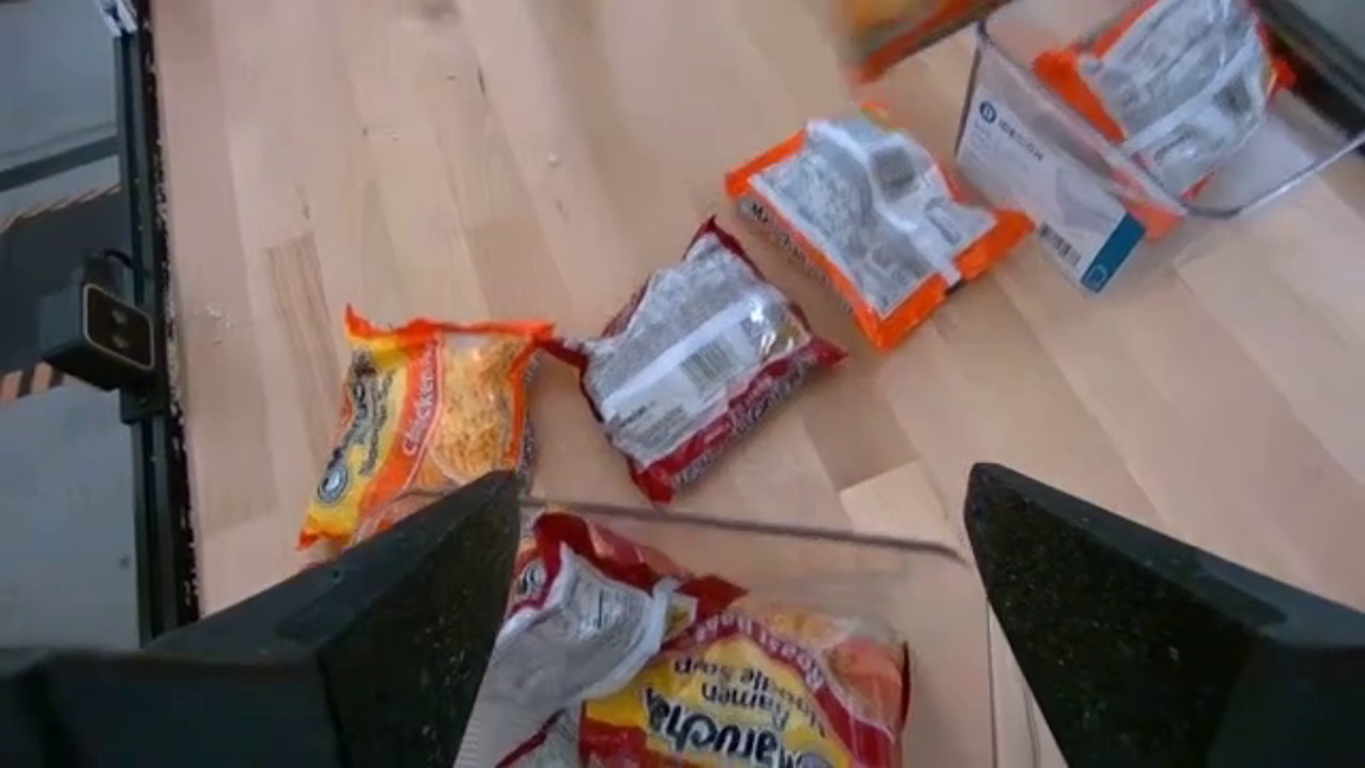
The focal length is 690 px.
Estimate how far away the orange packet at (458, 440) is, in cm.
38.1
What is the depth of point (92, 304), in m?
0.377
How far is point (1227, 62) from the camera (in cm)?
38.2
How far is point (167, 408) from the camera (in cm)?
40.6
